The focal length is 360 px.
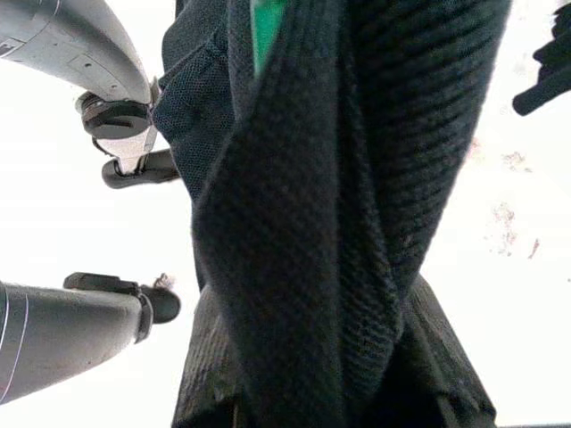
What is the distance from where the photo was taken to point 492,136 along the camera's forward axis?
83.9 centimetres

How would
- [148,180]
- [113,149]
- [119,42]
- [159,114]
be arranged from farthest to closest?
[148,180]
[113,149]
[119,42]
[159,114]

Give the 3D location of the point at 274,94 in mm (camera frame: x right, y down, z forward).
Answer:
(-2, -16, 49)

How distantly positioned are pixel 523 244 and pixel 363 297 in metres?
0.896

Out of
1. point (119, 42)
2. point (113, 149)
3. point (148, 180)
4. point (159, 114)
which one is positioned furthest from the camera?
point (148, 180)

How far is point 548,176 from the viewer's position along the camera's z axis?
2.743 ft

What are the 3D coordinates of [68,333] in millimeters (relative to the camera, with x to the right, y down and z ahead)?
(-176, 98, 281)

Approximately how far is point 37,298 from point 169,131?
0.757 ft

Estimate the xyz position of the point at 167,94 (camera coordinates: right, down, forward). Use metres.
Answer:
(-0.038, -0.036, 0.110)

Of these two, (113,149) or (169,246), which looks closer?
(113,149)

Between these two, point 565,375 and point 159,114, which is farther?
point 565,375

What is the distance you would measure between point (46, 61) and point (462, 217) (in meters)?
0.780

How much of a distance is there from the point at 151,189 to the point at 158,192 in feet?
0.051

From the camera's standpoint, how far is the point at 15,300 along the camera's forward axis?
246 mm

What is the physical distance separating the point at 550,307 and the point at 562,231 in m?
0.177

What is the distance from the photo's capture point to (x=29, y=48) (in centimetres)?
27.4

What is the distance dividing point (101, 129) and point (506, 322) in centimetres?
83.2

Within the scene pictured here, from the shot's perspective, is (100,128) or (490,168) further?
(490,168)

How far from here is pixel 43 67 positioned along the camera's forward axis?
11.96 inches

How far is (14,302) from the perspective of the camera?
244 millimetres

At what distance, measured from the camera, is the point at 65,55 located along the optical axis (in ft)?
0.972

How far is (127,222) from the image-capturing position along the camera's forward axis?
0.706m

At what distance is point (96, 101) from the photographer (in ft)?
1.272
